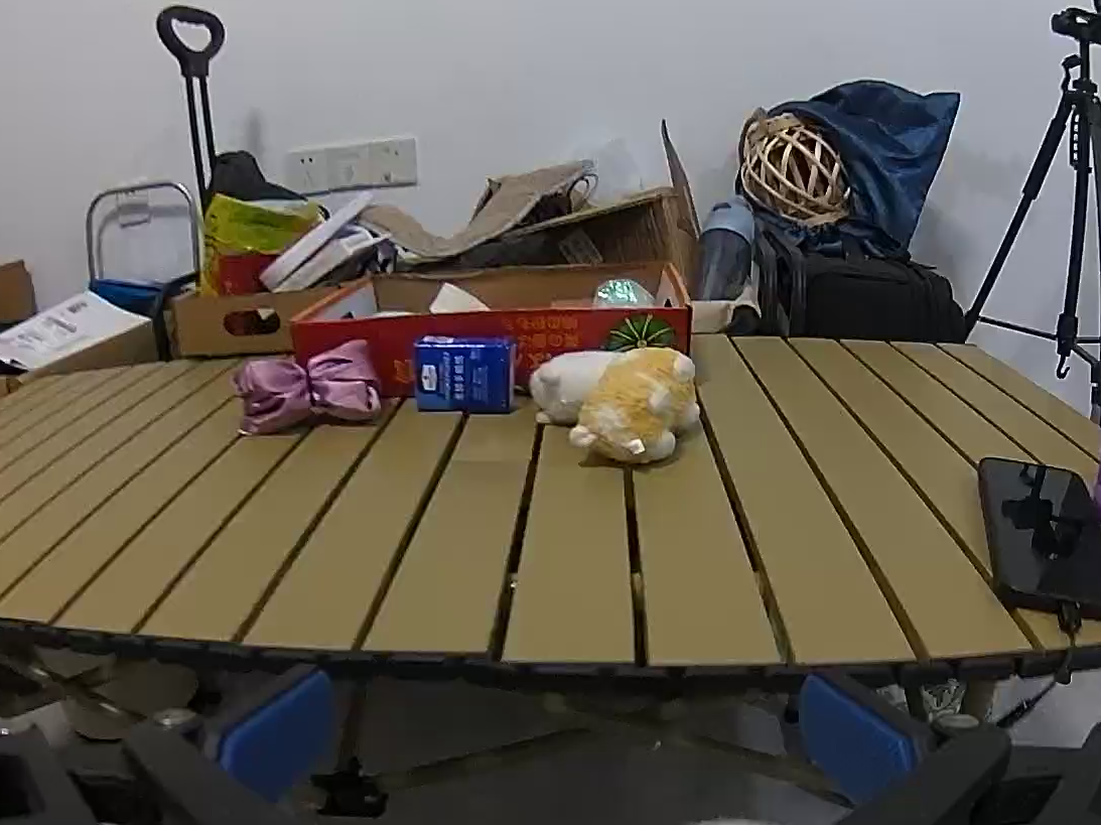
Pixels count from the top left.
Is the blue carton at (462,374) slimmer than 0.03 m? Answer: no
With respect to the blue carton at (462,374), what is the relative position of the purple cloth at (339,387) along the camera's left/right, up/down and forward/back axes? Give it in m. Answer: left 0.091 m, then down 0.010 m, then back 0.018 m
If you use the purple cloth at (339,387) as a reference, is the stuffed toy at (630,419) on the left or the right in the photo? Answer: right
